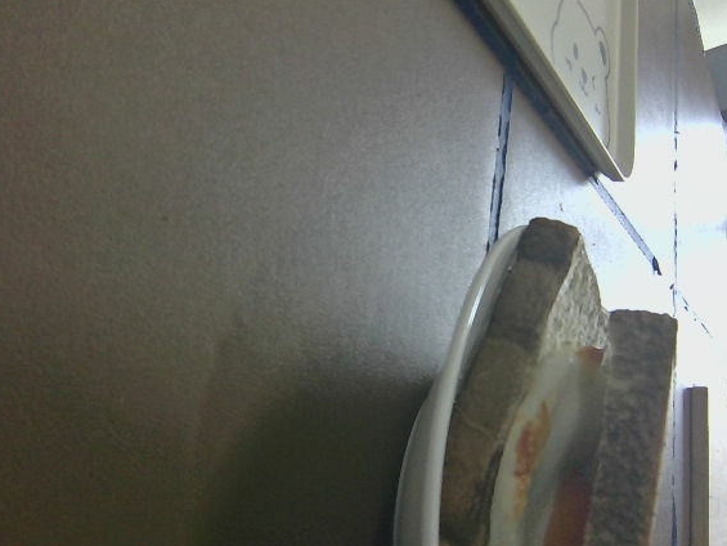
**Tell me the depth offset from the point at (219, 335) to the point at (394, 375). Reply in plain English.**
By about 0.054 metres.

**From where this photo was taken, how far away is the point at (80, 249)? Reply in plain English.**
Roughly 0.115 metres from the viewpoint.

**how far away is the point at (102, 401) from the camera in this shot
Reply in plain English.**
Around 0.117 metres.

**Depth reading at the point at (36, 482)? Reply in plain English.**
Around 0.107 metres.

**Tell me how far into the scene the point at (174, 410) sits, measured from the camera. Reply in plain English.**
About 0.130 metres.

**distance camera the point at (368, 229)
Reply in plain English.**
It's 0.188 metres away.

